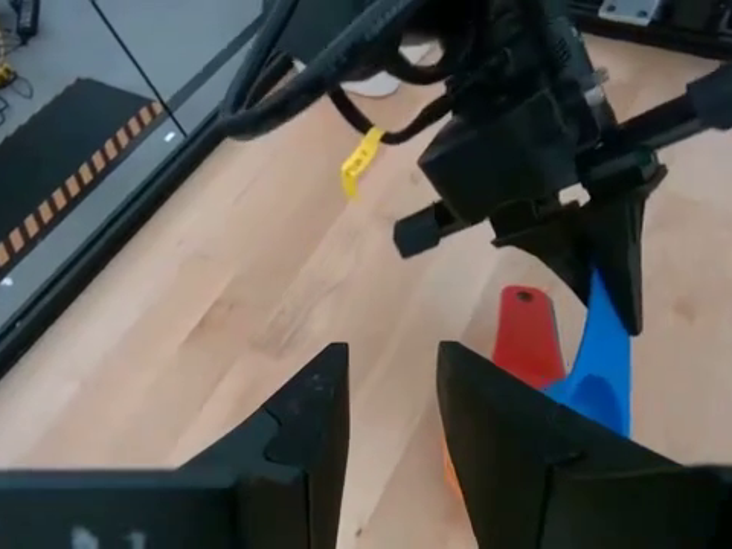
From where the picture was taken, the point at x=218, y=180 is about 471 millimeters away.
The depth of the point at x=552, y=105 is 169 millimeters.
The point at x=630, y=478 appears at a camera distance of 45 millimeters.
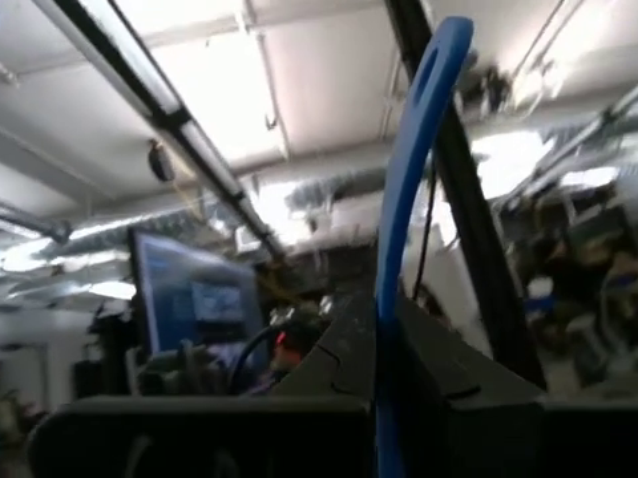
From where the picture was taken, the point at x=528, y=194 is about 4657 millimeters away.
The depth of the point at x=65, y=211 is 4445 millimeters.
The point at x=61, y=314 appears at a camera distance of 5065 millimeters.
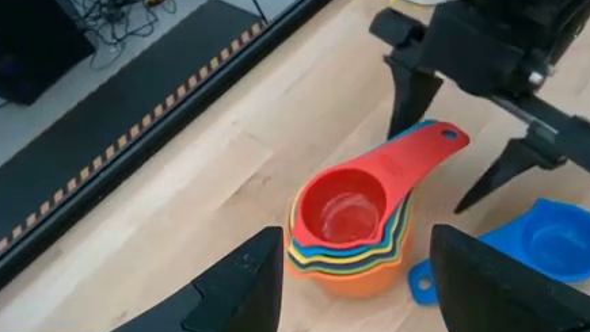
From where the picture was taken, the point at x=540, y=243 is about 285 millimeters away.
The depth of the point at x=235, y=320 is 65 millimeters.
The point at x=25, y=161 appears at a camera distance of 1969 millimeters.
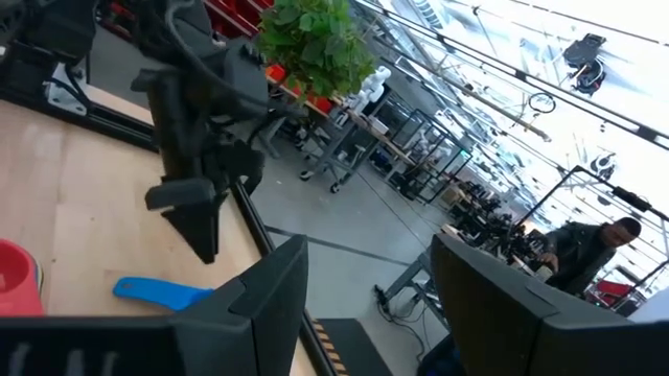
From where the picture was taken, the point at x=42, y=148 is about 453 millimeters away.
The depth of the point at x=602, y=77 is 3369 millimeters.
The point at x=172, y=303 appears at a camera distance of 376 millimeters.
